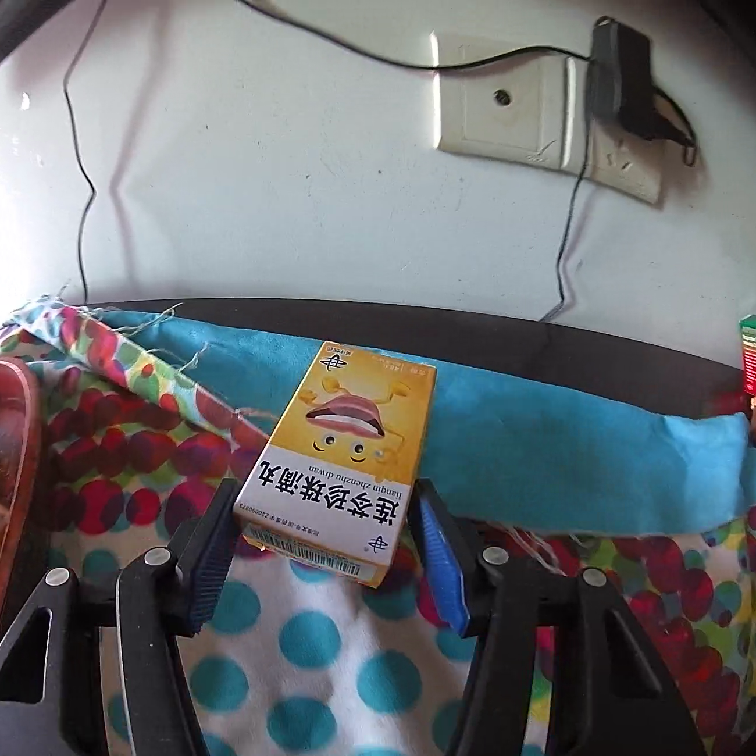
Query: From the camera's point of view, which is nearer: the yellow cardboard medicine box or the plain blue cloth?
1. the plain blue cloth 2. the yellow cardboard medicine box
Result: 2
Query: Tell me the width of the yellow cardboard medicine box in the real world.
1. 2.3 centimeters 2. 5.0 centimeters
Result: 2
